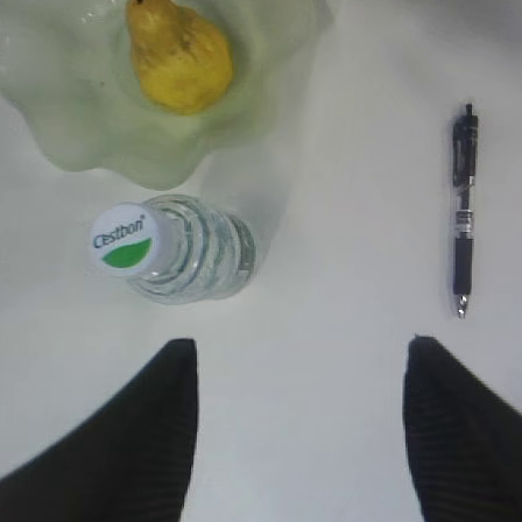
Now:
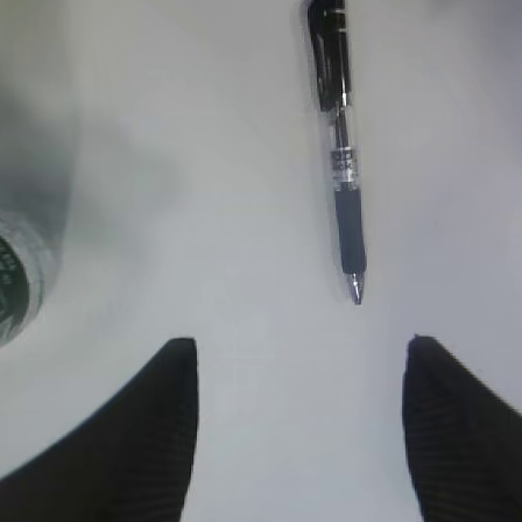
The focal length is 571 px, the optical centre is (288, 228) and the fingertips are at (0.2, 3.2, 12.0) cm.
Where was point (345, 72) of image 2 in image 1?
[473, 164]
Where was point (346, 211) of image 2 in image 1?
[461, 252]
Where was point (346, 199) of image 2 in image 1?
[463, 244]
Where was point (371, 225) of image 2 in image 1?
[477, 266]
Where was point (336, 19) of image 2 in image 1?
[471, 132]
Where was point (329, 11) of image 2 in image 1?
[467, 127]
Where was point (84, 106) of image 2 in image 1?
[302, 169]
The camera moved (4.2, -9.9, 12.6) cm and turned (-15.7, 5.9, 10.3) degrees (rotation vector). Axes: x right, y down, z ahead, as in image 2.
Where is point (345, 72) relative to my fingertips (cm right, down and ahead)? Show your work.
Match in image 1: (473, 164)
Lens distortion: small
Corrected for the turn = (473, 164) rotated by (15.7, -5.9, -10.3) degrees = (392, -28)
Shift in y = -28 - 72 = -100 px
Pixels from centre = -28 - 228 = -256 px
Depth = (focal length * move down - pixels from centre * move ahead) / shift = (571 * (-9.9) - (-256) * 12.6) / (-100) = (-5652.9 - (-3225.6)) / (-100) = -2427.3 / (-100) = 24.3 cm
Right of the camera = (x - centre x) * depth / focal length = (345 - 288) * 24.3 / 571 = 2.4 cm
Down from the camera = (y - centre y) * depth / focal length = (72 - 228) * 24.3 / 571 = -6.6 cm
From the fingertips = (right, down, depth) - fingertips = (2.4, -6.6, 24.3) - (0.2, 3.2, 12.0) = (2.2, -9.8, 12.3) cm
Between the fingers? no
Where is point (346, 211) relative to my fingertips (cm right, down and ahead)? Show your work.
Match in image 1: (461, 252)
Lens distortion: small
Corrected for the turn = (461, 252) rotated by (15.7, -5.9, -10.3) degrees = (390, 68)
Shift in y = 68 - 211 = -143 px
Pixels from centre = 68 - 228 = -160 px
Depth = (focal length * move down - pixels from centre * move ahead) / shift = (571 * (-9.9) - (-160) * 12.6) / (-143) = (-5652.9 - (-2016)) / (-143) = -3636.9 / (-143) = 25.4 cm
Right of the camera = (x - centre x) * depth / focal length = (346 - 288) * 25.4 / 571 = 2.6 cm
Down from the camera = (y - centre y) * depth / focal length = (211 - 228) * 25.4 / 571 = -0.8 cm
From the fingertips = (right, down, depth) - fingertips = (2.6, -0.8, 25.4) - (0.2, 3.2, 12.0) = (2.4, -4.0, 13.4) cm
Between the fingers? no
